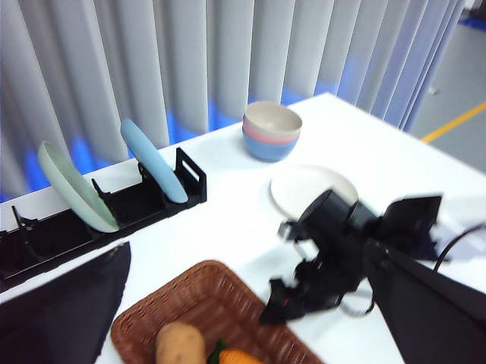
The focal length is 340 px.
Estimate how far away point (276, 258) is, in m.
0.684
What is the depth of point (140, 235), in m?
0.699
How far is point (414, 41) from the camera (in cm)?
145.1
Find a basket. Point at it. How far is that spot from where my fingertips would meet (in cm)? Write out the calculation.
Where the fingertips would meet: at (248, 252), depth ≈ 13.3 cm
Basket: at (206, 296), depth ≈ 58.9 cm
Ahead = object depth - fingertip depth = 58.9 - 13.3 = 45.6 cm
Right of the fingertips ≈ -7.3 cm
Down from the fingertips ≈ 16.9 cm
Straight-line distance = √(ahead² + right² + down²) = √(45.6² + (-7.3)² + 16.9²) = 49.2 cm
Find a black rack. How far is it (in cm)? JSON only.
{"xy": [145, 200], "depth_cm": 74.7}
